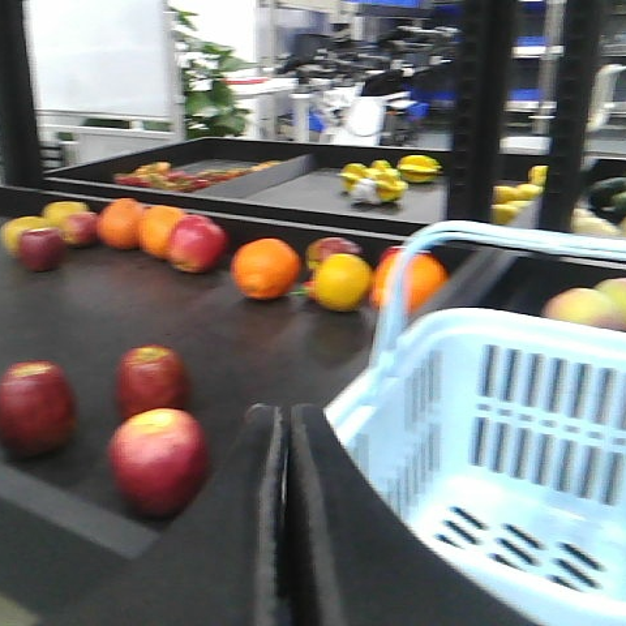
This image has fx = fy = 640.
What distance along the pointing axis separates the jaws from the dark red apple located at (159, 455) (mm)?
319 millimeters
My hand camera: how far up or down to the dark red apple located at (159, 455) from my aim (mm)?
down: 225 millimeters
Work out how far left or right the dark red apple located at (159, 455) is from the claw. Report lengths in mm.
left: 91 millimeters
